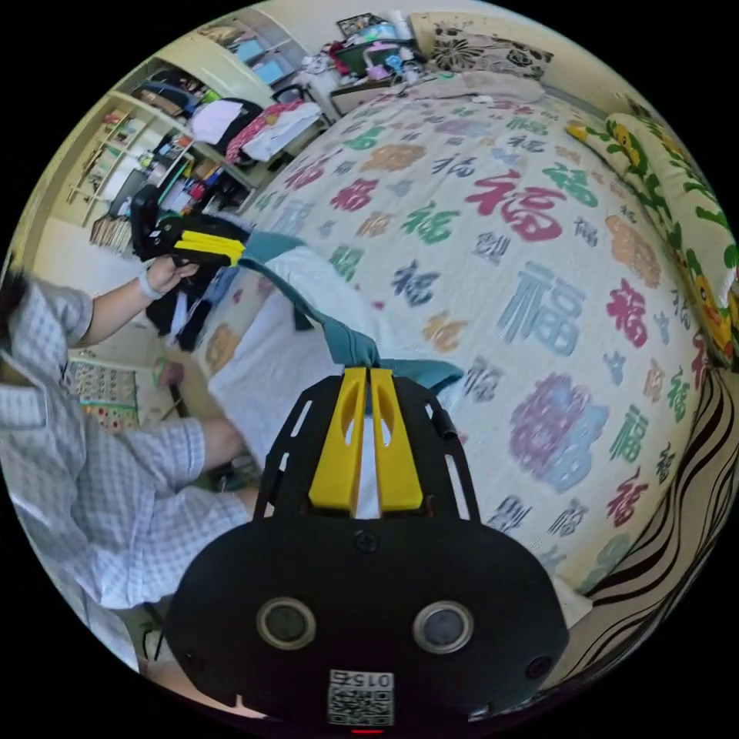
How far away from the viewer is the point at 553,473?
0.627 feet

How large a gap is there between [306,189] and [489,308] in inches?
19.68

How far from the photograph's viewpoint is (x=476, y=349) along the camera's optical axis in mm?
239

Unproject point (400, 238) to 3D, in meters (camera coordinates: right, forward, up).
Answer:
(0.047, 0.289, 0.211)

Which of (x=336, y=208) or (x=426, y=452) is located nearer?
(x=426, y=452)

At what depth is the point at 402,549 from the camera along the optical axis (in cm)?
4.2

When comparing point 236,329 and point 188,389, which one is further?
point 188,389

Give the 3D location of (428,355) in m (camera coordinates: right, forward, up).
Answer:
(0.073, 0.261, 0.026)

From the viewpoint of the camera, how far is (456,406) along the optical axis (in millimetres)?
243

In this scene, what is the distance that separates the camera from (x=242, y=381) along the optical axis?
384mm

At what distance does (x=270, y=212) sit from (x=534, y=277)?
598 mm

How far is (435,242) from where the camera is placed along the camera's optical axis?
26.8cm

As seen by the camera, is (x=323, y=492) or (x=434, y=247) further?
(x=434, y=247)

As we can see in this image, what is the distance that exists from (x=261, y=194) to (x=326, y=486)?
31.32 inches

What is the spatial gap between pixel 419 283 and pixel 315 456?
267mm

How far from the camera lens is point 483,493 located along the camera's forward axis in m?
0.220

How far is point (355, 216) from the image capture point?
32.7 cm

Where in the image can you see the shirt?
(339, 339)
